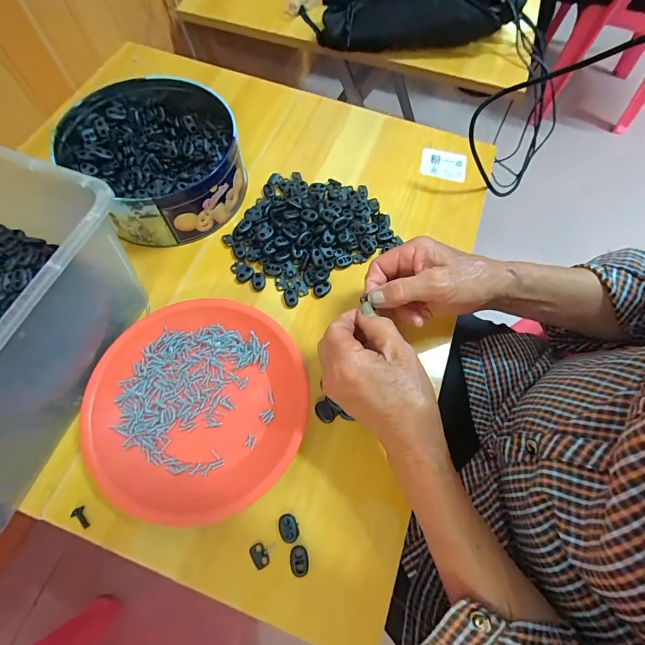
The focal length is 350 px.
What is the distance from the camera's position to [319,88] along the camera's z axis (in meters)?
1.227

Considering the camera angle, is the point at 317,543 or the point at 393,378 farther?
the point at 317,543

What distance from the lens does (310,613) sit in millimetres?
270

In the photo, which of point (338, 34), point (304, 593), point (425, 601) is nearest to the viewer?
point (304, 593)

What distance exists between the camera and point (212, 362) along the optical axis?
34.6 cm

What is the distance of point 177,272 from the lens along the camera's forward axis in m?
0.391

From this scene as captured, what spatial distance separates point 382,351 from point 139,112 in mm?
423

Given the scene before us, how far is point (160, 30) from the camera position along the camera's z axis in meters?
0.627

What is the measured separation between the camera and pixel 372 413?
252 millimetres

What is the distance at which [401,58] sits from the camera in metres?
0.553

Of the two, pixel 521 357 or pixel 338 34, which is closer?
pixel 521 357

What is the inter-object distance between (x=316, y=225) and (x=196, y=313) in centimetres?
16.4

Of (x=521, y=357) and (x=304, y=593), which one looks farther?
(x=521, y=357)

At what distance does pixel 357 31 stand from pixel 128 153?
378mm

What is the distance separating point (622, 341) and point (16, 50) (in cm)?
75.1

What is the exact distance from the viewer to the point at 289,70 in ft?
3.632

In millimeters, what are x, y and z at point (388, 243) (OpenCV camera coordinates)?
(78, -94, 411)

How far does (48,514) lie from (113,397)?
0.103 m

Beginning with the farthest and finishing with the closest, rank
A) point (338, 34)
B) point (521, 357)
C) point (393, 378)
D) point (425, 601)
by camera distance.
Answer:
point (338, 34) > point (521, 357) > point (425, 601) > point (393, 378)

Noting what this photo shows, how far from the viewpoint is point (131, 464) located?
0.301m

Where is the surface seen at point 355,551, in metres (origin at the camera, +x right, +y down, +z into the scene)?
(0.028, 0.190, 0.288)

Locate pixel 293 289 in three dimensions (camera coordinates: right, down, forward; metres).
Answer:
(-0.033, -0.037, 0.386)

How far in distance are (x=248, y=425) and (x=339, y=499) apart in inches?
4.16
